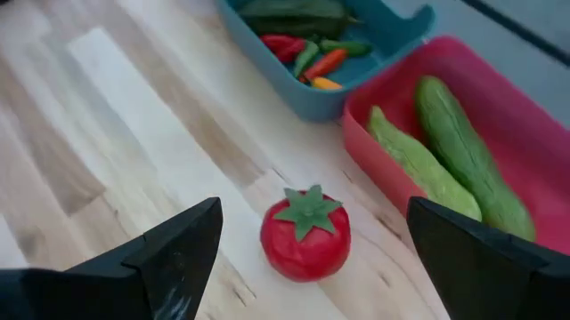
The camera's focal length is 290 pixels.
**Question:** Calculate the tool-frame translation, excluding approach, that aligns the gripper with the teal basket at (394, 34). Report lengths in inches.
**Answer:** 3.7 right; 2.9 up

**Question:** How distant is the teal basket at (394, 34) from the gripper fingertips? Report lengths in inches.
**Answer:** 9.7

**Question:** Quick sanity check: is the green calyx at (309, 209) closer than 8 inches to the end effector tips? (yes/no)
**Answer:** yes

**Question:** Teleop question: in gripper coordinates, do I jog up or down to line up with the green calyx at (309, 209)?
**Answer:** down

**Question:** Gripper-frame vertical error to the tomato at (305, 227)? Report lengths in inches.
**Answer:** 2.1 down

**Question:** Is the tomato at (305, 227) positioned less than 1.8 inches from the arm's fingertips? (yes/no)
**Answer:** no

